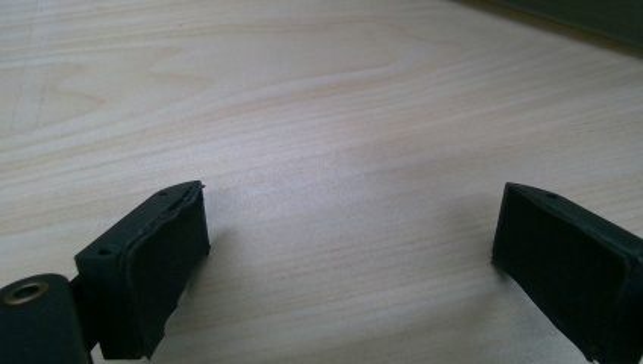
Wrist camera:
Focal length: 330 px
Query: what depth is the spot at x=445, y=175 at
Roughly is fine.
Result: 11 centimetres.
Query: what depth is the spot at x=235, y=152 at
Roughly is fine.
Result: 12 centimetres.
Query: what depth is the spot at x=573, y=79 at
Roughly is fine.
Result: 13 centimetres.
Query: what depth is the spot at x=41, y=21 at
Roughly is fine.
Result: 15 centimetres.
Query: what depth is the spot at x=225, y=72 at
Roughly is fine.
Result: 13 centimetres.
Query: what depth is the spot at x=270, y=208 at
Roughly is fine.
Result: 11 centimetres.
Query: How far does the camera sit from the spot at x=217, y=304? Roughly is fine.
Result: 10 centimetres.
Query: If you stretched a string from the spot at x=217, y=304 straight to the spot at x=445, y=175, how long would it be? Roughly is fine.
Result: 8 centimetres.
